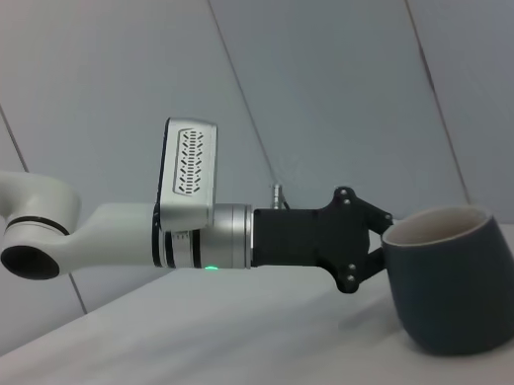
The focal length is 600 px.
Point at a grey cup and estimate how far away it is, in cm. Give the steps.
Location: (450, 263)
Opposite edges: (440, 209), (471, 354)
Size in the image = √((471 − 440)² + (354 − 209)²) = 148 px
True size ≈ 11.2 cm
Distance from the camera = focal length × true size ÷ size in the image = 600 × 11.2 ÷ 148 = 45.4 cm
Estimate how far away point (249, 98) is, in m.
0.99
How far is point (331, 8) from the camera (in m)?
0.75
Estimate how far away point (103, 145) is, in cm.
90.8
